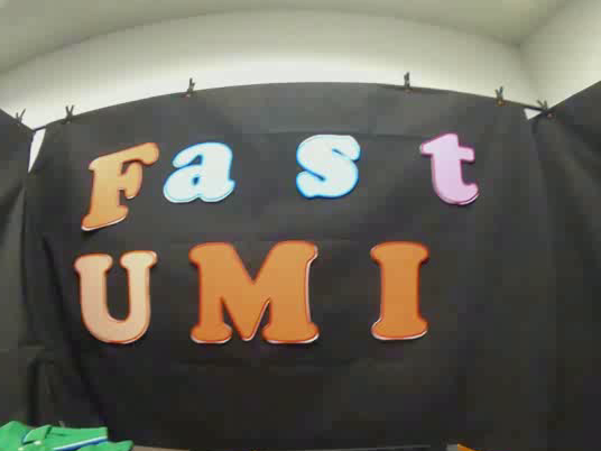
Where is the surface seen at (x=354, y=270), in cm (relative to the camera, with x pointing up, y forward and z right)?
(-15.2, 104.7, 15.9)

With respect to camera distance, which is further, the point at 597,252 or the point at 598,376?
the point at 597,252

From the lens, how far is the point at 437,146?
3.903 feet

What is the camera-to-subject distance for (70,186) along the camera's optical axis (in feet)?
3.931

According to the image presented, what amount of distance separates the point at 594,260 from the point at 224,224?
1212 mm

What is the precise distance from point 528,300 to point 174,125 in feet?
4.688

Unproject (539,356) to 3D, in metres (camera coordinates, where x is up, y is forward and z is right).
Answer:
(-0.457, 0.911, 0.776)

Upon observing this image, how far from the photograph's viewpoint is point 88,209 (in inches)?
45.77

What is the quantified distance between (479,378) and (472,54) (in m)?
1.719

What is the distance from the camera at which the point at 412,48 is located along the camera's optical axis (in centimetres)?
149.2

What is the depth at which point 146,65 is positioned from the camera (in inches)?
58.78

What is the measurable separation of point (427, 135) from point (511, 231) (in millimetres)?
488

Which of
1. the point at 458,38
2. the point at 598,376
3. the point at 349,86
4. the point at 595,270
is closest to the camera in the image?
the point at 598,376

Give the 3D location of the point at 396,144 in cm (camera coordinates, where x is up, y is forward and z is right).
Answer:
(33.3, 119.5, 31.4)

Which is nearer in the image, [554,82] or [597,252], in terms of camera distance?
[597,252]

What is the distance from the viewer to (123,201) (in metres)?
1.160

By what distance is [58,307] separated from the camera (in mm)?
1068

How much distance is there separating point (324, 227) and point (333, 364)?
468 mm

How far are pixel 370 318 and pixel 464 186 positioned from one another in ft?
1.964

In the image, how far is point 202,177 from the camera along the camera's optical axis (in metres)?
1.169

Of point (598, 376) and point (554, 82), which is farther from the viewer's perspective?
point (554, 82)

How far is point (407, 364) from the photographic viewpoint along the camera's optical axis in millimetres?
949

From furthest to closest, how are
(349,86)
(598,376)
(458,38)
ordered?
(458,38) > (349,86) > (598,376)
